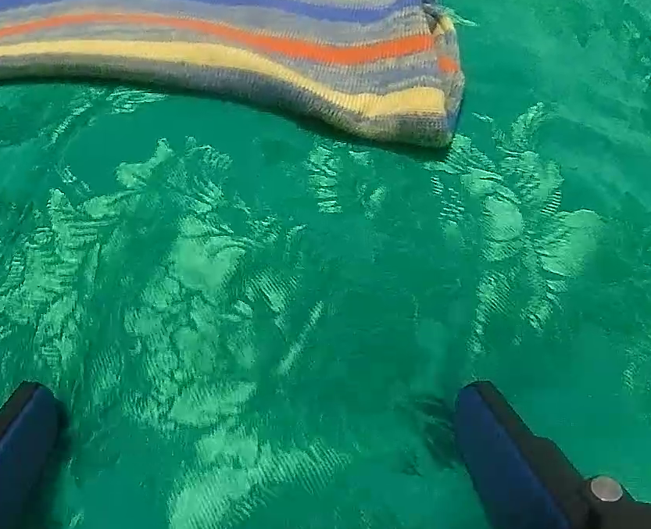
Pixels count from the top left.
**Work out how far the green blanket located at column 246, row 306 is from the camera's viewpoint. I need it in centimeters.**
approximately 11.6 cm

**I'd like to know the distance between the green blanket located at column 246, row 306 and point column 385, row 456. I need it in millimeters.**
approximately 49 mm

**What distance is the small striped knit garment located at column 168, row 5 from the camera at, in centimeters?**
approximately 18.8 cm

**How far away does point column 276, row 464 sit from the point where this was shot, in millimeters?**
approximately 97 mm

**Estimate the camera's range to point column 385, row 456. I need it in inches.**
approximately 3.9 in

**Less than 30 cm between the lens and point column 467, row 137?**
yes

